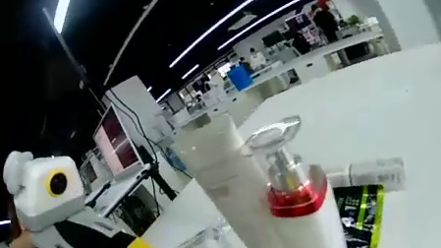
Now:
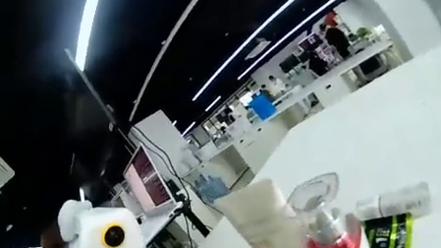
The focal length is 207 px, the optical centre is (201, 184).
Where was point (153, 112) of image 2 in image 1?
[129, 77]
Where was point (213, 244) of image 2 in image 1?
[178, 206]
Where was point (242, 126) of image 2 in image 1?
[217, 95]
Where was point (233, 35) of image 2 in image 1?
[218, 5]
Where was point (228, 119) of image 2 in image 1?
[204, 88]
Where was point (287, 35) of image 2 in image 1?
[274, 12]
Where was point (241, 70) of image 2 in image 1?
[222, 40]
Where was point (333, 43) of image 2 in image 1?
[320, 25]
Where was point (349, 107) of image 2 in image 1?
[327, 84]
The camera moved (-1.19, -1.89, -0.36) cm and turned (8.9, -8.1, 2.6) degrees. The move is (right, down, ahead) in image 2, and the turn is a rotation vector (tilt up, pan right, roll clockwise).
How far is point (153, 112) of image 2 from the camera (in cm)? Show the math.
Same point in image 1: (129, 77)
Lens distortion: too large to triangulate
Depth ≈ 483.2 cm
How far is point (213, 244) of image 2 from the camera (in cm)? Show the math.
Same point in image 1: (178, 206)
Lens distortion: small
With the camera's turn undone = (178, 206) rotated by (-8.9, 8.1, -2.6) degrees = (209, 240)
Shift in x = 209 − 213 = -4 px, too small to triangulate
Depth ≈ 56.6 cm
